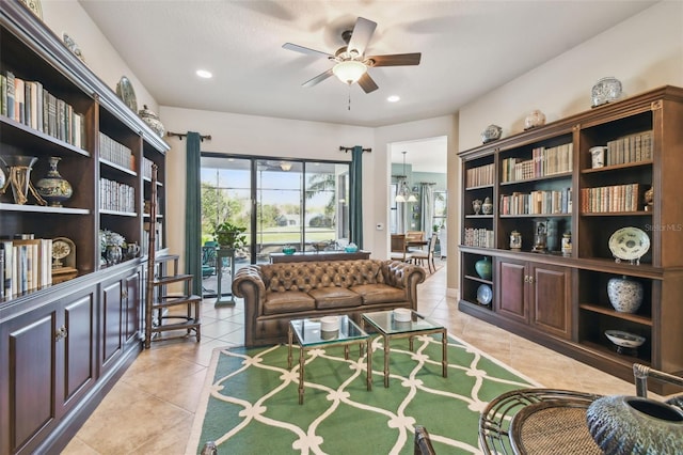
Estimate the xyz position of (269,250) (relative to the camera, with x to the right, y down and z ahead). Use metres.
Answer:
(-1.36, 0.43, 6.00)

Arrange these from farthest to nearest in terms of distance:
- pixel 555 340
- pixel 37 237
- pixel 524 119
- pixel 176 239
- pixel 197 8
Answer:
1. pixel 176 239
2. pixel 524 119
3. pixel 555 340
4. pixel 197 8
5. pixel 37 237

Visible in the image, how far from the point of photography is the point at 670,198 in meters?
2.48

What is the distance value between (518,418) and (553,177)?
3.08 meters

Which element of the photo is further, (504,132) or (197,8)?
(504,132)

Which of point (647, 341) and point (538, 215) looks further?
point (538, 215)

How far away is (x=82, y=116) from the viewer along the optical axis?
90.3 inches

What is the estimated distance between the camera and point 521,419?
116 centimetres

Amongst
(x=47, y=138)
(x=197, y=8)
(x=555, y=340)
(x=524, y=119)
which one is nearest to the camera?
(x=47, y=138)

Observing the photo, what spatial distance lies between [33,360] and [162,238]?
125 inches

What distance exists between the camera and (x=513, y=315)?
12.5ft

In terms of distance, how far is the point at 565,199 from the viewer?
3.31m

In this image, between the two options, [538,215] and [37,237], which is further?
[538,215]

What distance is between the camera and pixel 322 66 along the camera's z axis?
12.5ft

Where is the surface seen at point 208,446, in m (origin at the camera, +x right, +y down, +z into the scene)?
(-0.35, 0.58, 0.84)

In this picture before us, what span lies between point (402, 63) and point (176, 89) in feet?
10.7

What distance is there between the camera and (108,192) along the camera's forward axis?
283 cm

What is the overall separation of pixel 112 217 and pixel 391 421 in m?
3.33

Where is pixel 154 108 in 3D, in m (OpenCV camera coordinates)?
(-2.87, -1.82, 4.88)

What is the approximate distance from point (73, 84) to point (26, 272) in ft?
4.18

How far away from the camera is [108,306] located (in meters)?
2.53

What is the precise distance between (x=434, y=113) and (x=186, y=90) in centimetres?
393

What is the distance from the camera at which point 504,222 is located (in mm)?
4164
